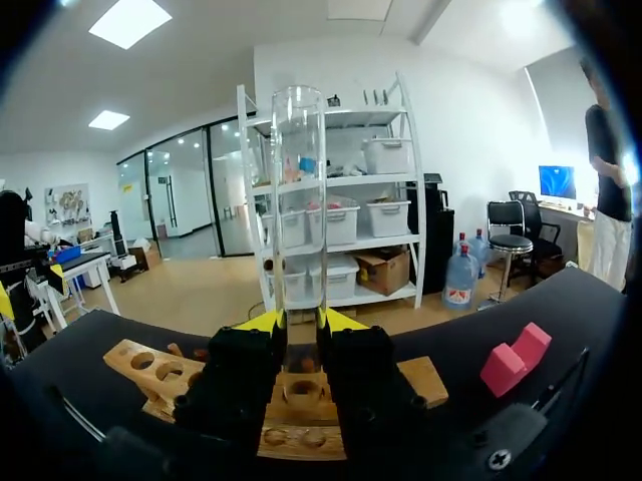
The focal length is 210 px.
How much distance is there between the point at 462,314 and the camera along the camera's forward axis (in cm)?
116.7

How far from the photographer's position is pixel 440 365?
0.522ft

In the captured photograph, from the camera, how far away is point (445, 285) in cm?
135.5

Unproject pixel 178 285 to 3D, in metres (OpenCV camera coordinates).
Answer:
(-1.684, 0.676, 2.327)

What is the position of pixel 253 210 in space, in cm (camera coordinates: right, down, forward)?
(-35.4, -14.4, 134.4)

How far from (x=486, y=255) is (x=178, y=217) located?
4817 millimetres

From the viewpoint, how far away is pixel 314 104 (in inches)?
3.47

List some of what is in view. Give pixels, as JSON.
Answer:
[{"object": "clear glass test tube", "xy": [299, 210]}]

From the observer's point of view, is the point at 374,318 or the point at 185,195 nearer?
the point at 374,318

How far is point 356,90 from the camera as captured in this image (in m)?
1.529

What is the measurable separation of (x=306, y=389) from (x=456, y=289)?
161.6cm

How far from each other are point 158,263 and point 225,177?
201.3 centimetres

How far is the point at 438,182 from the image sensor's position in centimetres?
151.6

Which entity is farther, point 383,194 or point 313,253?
point 383,194

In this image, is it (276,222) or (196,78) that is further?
(196,78)

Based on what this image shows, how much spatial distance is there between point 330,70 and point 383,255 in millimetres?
1667

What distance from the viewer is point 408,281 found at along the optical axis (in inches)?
59.18

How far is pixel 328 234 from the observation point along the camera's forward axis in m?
1.312
